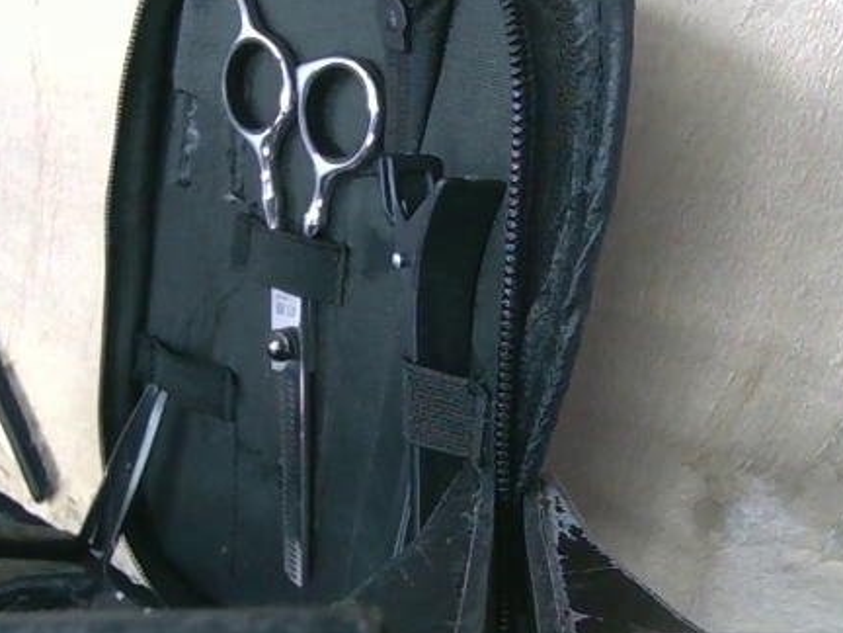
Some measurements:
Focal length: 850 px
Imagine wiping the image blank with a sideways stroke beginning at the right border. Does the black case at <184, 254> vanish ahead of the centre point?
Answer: no
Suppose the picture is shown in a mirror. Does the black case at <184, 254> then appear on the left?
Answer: no
